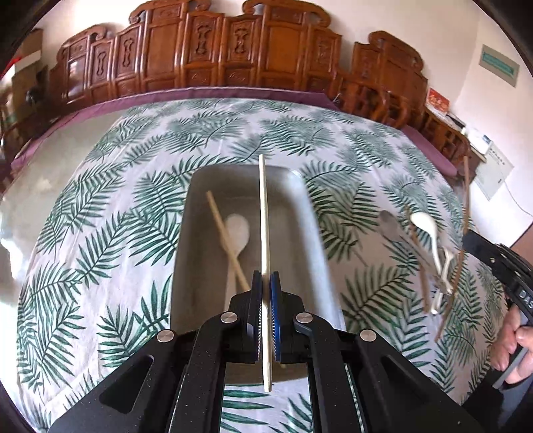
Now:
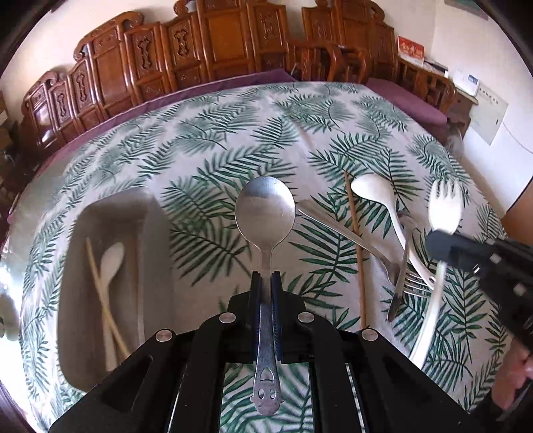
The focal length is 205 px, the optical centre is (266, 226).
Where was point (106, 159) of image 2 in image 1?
[178, 128]
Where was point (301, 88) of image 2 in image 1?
[358, 122]
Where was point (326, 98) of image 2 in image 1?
[379, 138]
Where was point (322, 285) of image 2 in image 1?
[403, 275]
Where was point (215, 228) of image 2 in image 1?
[332, 223]
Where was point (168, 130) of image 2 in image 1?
[252, 123]
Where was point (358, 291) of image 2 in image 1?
[420, 283]
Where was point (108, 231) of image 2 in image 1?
[214, 199]
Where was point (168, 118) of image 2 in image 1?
[246, 112]
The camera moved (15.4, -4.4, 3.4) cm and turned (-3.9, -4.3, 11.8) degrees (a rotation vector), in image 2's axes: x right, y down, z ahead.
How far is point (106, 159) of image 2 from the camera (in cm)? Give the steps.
In image 1: (178, 128)
Lens distortion: too large to triangulate
Estimated depth ≈ 32.9 cm
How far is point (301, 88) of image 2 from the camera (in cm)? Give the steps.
In image 1: (358, 122)
Lens distortion: too large to triangulate
Estimated depth ≈ 45.1 cm
